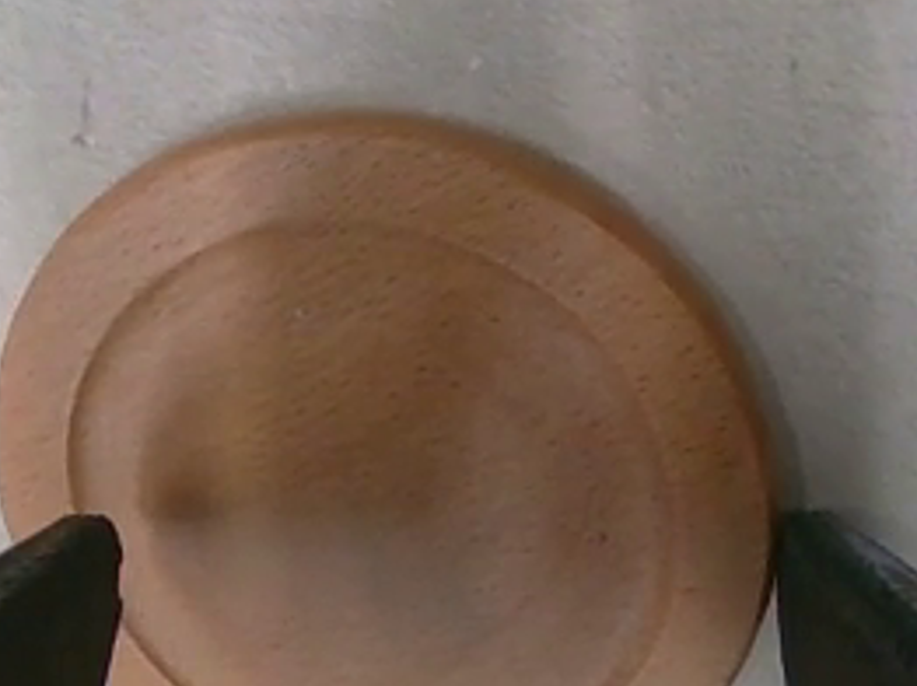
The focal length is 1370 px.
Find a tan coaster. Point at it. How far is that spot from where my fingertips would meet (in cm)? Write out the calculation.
Where the fingertips would meet: at (446, 549), depth ≈ 14.8 cm
Tan coaster: at (407, 414), depth ≈ 14.6 cm
Forward = object depth - fingertip depth = 14.6 - 14.8 = -0.2 cm
Right of the fingertips ≈ -0.4 cm
Down from the fingertips ≈ -1.5 cm
Distance = √(forward² + right² + down²) = √((-0.2)² + (-0.4)² + (-1.5)²) = 1.6 cm
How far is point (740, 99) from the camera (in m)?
0.13
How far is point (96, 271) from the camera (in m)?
0.15
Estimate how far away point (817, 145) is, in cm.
13.4
